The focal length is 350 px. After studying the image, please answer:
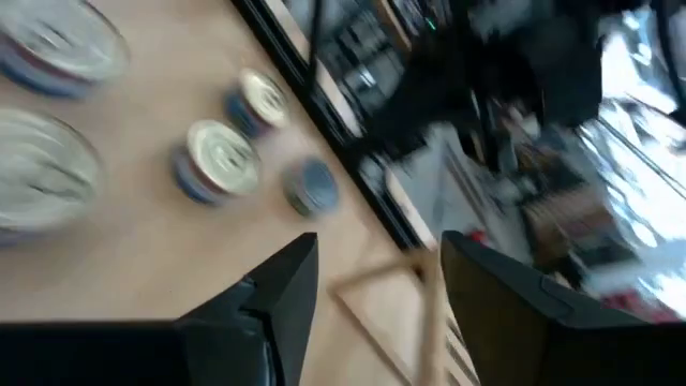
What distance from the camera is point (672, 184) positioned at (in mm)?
3593

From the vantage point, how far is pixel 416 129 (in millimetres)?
260

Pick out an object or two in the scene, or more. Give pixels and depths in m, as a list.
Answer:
- shelf (387, 290): 0.598 m

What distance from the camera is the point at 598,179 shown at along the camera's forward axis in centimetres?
402.8

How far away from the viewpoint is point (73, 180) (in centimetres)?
24.1

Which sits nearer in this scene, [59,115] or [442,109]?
[442,109]

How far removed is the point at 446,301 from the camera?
33.5 centimetres

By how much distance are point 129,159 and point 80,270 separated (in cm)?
11.2

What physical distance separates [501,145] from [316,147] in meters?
0.387

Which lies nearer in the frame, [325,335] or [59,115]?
[59,115]

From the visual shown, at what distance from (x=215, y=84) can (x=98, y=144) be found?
0.201 metres

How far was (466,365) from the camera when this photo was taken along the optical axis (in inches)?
26.07

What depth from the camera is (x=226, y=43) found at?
1.748ft

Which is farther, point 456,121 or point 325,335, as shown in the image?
point 325,335

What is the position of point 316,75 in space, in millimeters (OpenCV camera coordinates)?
(-40, -207, 617)

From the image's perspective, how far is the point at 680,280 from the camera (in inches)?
131.07

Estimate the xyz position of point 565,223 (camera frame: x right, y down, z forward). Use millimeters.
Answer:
(2668, 367, 4084)

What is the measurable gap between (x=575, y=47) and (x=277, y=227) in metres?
0.351
